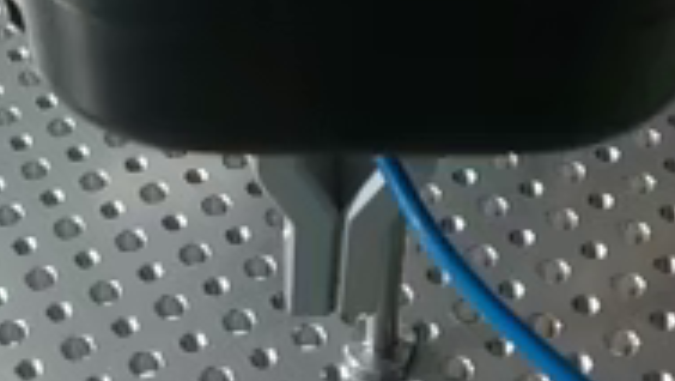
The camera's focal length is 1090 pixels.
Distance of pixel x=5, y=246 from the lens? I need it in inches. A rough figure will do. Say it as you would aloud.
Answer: Twelve inches.
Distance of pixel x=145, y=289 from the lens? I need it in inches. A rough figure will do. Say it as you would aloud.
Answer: Twelve inches.
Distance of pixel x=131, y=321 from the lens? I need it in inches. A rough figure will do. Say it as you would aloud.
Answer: Twelve inches.
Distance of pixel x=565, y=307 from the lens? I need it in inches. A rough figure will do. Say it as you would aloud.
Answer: Twelve inches.
